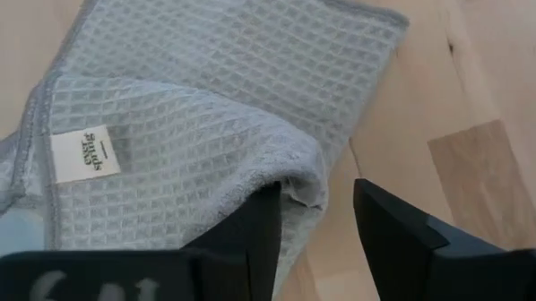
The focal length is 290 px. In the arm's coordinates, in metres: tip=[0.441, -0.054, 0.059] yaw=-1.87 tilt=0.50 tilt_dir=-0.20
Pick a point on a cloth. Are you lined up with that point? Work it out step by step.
Cloth: at (221, 68)
Where the gripper would land: (315, 192)
Offset right in the picture ≈ -0.050 m
Offset up in the picture ≈ 0.068 m
Picture right, in the arm's axes = (cos(yaw), sin(yaw)) = (cos(-1.87), sin(-1.87)) = (-0.295, -0.956)
Picture up, in the arm's axes = (-sin(yaw), cos(yaw)) = (0.956, -0.295)
Move = offset right · picture right + offset up · picture up = -0.050 · (-0.295, -0.956) + 0.068 · (0.956, -0.295) = (0.080, 0.028) m
New position = tip + move = (0.441, -0.054) + (0.080, 0.028) = (0.521, -0.026) m
Distance to move = √(0.080² + 0.028²) = 0.085 m
Lined up (within 0.02 m)? 0.085 ≥ 0.02, so no
